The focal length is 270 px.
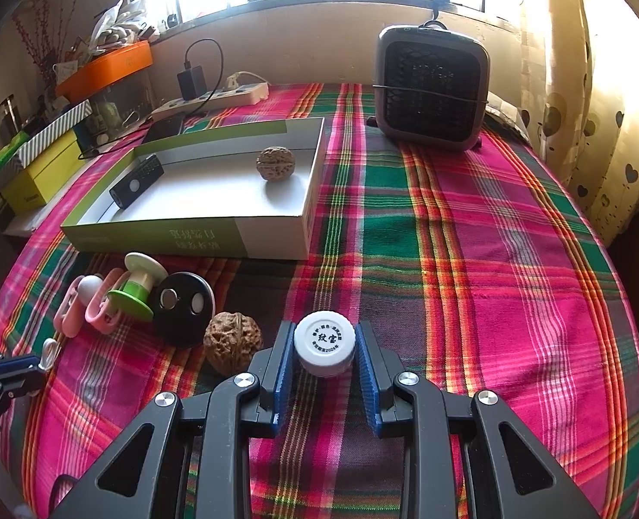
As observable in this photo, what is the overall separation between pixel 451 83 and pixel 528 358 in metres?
0.237

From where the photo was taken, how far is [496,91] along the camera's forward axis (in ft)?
1.339

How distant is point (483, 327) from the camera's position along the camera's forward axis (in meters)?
0.123

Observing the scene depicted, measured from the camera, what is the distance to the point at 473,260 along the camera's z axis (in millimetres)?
153

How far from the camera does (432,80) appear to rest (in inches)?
7.64

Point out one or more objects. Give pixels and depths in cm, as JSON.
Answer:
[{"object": "counter", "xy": [475, 248], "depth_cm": 15.9}, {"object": "small dark fan heater", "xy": [430, 87], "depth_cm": 19.9}, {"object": "power strip", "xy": [212, 100], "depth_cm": 39.4}]

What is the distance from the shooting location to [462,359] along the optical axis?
11.4cm

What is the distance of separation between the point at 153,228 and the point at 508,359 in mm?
227

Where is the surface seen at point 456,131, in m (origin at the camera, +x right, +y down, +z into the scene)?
(0.137, -0.129, 0.218)

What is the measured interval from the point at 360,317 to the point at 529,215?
0.183m

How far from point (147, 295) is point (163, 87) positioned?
26.56 inches

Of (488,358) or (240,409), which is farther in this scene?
(488,358)

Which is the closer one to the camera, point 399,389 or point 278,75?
point 399,389

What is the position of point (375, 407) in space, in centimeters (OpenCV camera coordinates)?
(1.7, 4.5, 7.0)

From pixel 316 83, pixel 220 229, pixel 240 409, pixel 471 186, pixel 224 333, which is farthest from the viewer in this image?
pixel 316 83

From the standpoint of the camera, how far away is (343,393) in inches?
4.34

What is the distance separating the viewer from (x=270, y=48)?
44.3 cm

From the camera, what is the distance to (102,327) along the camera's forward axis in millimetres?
125
